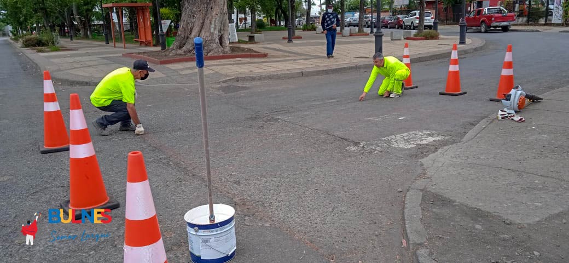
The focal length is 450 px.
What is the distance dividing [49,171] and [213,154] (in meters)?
1.74

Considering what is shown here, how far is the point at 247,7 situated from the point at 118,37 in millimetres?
11617

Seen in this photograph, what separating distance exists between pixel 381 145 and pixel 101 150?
340 cm

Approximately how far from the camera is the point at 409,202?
3646 mm

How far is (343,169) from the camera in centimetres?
461

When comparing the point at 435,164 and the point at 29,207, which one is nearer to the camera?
the point at 29,207

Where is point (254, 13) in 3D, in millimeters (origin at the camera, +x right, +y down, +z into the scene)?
(-2368, -9319, 35438)

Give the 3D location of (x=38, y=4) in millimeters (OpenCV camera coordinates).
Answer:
(-24129, -12399, 43688)

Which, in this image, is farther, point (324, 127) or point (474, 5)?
point (474, 5)

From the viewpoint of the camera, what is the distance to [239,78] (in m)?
11.2

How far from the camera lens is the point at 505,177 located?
4094mm

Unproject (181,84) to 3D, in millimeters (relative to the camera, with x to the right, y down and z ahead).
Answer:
(-2525, -1151, 10984)

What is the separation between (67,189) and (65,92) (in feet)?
23.2

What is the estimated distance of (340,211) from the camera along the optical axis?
365 cm

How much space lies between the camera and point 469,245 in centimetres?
296

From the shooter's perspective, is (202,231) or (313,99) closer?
(202,231)

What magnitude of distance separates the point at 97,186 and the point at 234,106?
451 centimetres

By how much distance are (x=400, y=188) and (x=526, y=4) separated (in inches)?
1622

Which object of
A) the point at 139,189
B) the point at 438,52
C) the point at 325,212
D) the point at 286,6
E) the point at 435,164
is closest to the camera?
the point at 139,189

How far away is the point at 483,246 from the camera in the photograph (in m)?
2.95

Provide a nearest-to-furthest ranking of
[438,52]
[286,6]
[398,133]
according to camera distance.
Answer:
[398,133] → [438,52] → [286,6]

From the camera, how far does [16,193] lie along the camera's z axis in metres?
4.12

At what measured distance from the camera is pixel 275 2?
5175 cm
